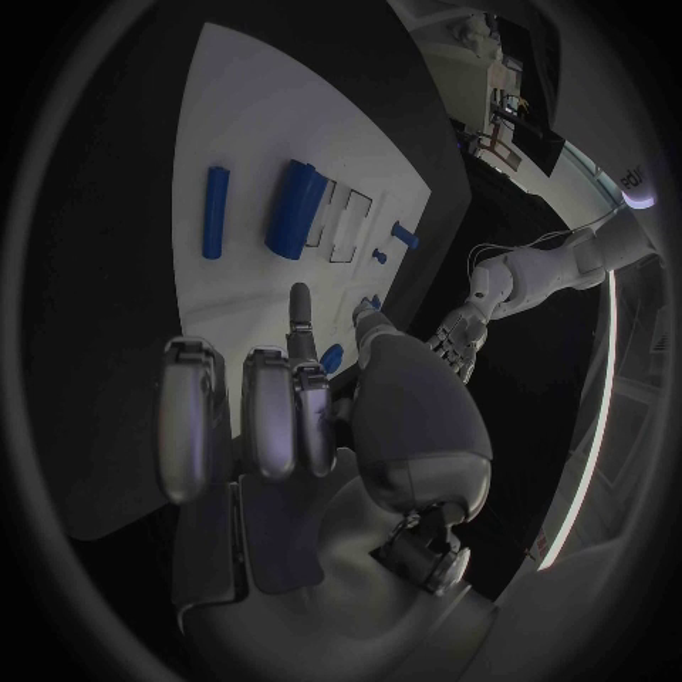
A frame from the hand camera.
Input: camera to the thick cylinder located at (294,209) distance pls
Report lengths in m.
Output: It's roughly 0.128 m from the lens.
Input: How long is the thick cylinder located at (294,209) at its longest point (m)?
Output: around 0.060 m
